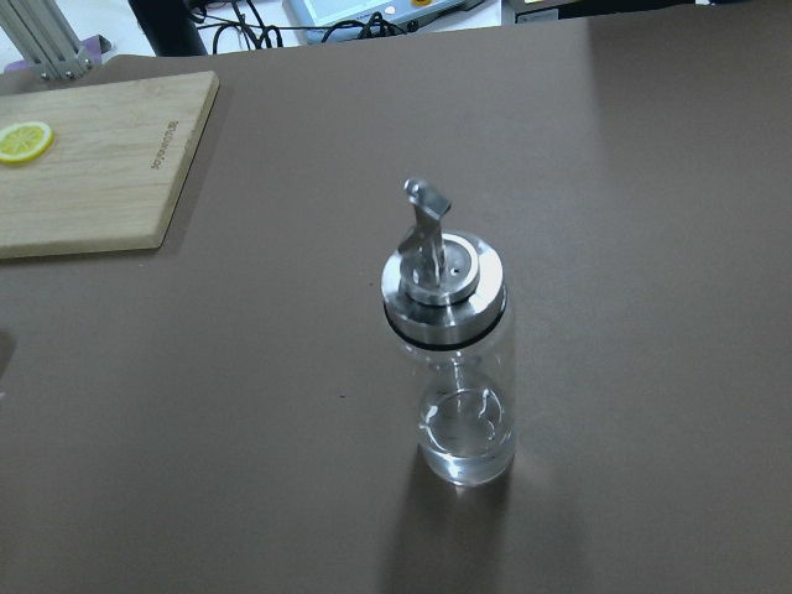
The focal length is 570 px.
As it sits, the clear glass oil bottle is 204 millimeters tall.
